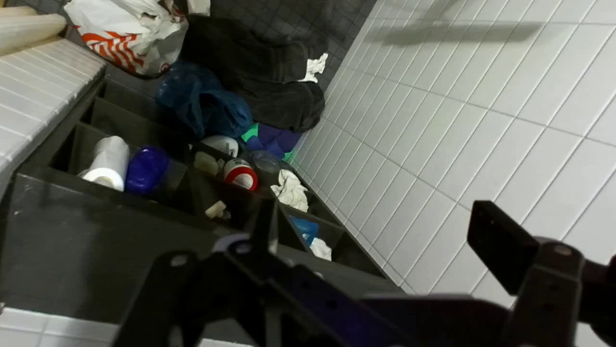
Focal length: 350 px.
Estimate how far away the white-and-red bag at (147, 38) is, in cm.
113.3
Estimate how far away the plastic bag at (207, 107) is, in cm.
121.8
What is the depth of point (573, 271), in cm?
10.3
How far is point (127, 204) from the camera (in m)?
0.523
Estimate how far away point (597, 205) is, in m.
0.619
